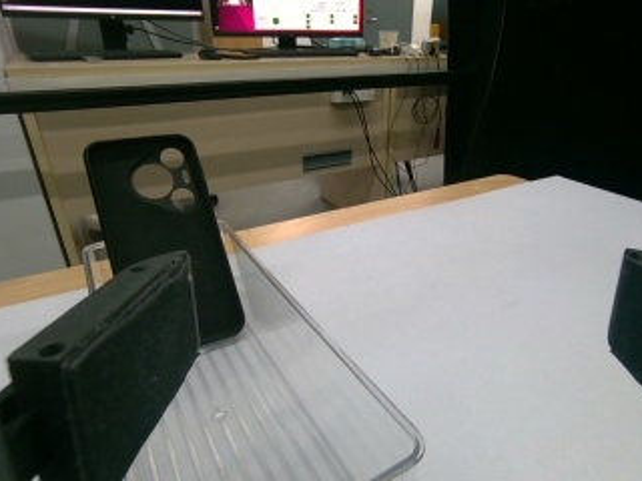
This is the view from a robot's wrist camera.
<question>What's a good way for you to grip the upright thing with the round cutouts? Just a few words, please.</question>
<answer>Gently pinch its side edges.</answer>
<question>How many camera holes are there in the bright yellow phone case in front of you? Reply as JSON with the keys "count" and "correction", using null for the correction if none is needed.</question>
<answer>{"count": 3, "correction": "The phone case is black, not bright yellow."}</answer>
<question>Between the black phone case located at (x=165, y=231) and point (x=342, y=123), which is at greater depth?</question>
<answer>point (x=342, y=123)</answer>
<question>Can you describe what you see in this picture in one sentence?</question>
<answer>A black phone case stands in a clear ribbed plastic tray on a white-covered table, with dark gripper fingers at the edges and desks with monitors in the background.</answer>
